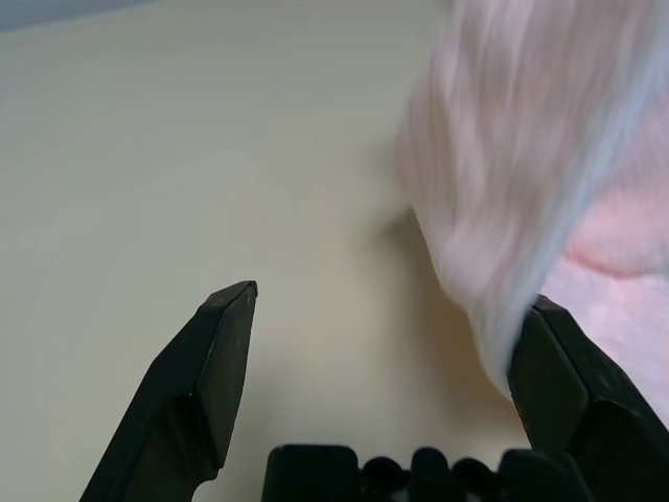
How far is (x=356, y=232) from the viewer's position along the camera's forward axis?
0.274 meters

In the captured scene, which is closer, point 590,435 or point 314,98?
point 590,435

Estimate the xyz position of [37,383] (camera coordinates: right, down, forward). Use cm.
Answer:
(-15.0, 6.2, 20.6)

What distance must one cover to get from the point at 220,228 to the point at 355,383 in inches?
5.89

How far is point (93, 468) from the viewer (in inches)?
6.88

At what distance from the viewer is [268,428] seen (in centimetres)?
18.3

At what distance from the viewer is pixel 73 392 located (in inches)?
7.92

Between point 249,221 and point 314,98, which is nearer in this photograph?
point 249,221

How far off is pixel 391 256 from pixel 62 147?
0.332m

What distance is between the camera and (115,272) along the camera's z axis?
0.260 meters

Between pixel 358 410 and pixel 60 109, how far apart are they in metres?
0.462

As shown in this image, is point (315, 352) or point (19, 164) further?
point (19, 164)

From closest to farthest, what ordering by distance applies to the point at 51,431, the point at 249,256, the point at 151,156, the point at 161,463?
the point at 161,463, the point at 51,431, the point at 249,256, the point at 151,156

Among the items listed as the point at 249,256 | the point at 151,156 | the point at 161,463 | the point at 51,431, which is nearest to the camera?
the point at 161,463

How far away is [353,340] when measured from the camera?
0.214m

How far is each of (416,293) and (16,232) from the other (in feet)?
0.938

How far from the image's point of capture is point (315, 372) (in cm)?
20.2

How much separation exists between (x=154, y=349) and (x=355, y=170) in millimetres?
196

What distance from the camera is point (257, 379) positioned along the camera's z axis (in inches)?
7.91

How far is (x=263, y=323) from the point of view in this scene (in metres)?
0.224

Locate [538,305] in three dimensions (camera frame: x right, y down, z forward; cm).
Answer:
(4.9, 1.1, 10.0)

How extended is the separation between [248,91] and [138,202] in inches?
8.06

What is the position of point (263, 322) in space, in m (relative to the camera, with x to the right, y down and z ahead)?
(-0.039, 0.035, 0.225)
